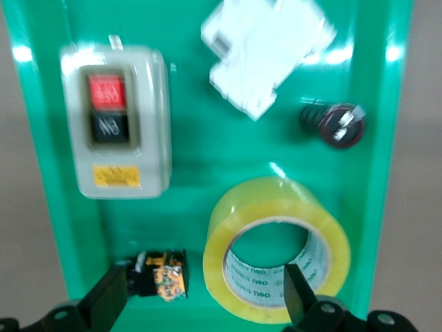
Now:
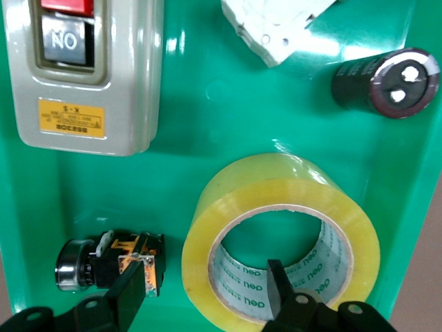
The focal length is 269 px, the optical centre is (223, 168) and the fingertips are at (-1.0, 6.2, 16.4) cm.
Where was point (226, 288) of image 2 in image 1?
[238, 285]
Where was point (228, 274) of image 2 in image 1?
[239, 274]
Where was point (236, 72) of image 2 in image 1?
[227, 121]
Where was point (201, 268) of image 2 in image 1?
[218, 272]
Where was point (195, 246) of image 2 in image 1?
[211, 256]
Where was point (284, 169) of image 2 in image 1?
[269, 191]
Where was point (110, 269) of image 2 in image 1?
[148, 281]
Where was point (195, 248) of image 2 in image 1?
[211, 257]
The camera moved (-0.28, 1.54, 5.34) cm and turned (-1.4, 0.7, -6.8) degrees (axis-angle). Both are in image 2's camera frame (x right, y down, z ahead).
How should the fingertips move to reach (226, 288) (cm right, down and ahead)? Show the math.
In image 1: (238, 285)
Lens distortion: small
With the camera's turn undone = (238, 285) rotated by (1.4, -0.7, 6.8) degrees = (221, 278)
Shift in y = 278 - 288 = -10 px
Pixels from centre = 278 - 168 = 110 px
Depth = (focal length * move down - pixels from centre * move ahead) / shift = (269 * 1.54 - 110 * 5.34) / (-10) = (414.26 - 587.4) / (-10) = -173.14 / (-10) = 17.3 cm
Right of the camera = (x - centre x) * depth / focal length = (226 - 223) * 17.3 / 269 = 0.2 cm
Down from the camera = (y - centre y) * depth / focal length = (288 - 168) * 17.3 / 269 = 7.7 cm
Offset = (right, down, depth) - fingertips = (0.2, 7.7, 17.3) - (-1.0, 6.2, 16.4) = (1.2, 1.5, 0.9) cm
Between the fingers? maybe
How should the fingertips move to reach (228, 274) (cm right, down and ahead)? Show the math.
In image 1: (239, 274)
Lens distortion: small
With the camera's turn undone = (239, 274) rotated by (1.4, -0.7, 6.8) degrees = (223, 267)
Shift in y = 267 - 274 = -7 px, too small to triangulate
Estimated depth ~ 18.5 cm
Right of the camera = (x - centre x) * depth / focal length = (228 - 223) * 18.5 / 269 = 0.3 cm
Down from the camera = (y - centre y) * depth / focal length = (274 - 168) * 18.5 / 269 = 7.3 cm
Offset = (right, down, depth) - fingertips = (0.3, 7.3, 18.5) - (-1.0, 6.2, 16.4) = (1.3, 1.1, 2.1) cm
Between the fingers? no
